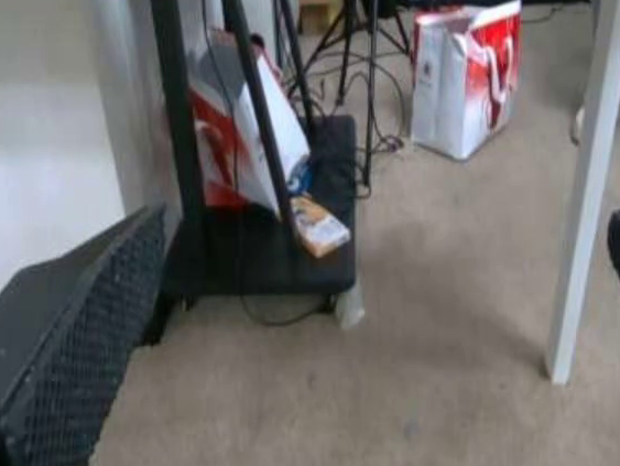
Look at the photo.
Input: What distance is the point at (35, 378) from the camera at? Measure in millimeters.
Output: 85
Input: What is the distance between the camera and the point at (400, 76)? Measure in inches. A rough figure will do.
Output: 79
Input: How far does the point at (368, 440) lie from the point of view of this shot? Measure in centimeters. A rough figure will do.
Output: 97
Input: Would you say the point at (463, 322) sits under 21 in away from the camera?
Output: no
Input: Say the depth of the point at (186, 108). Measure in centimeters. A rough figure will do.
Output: 110
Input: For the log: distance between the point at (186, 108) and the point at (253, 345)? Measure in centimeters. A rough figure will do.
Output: 40
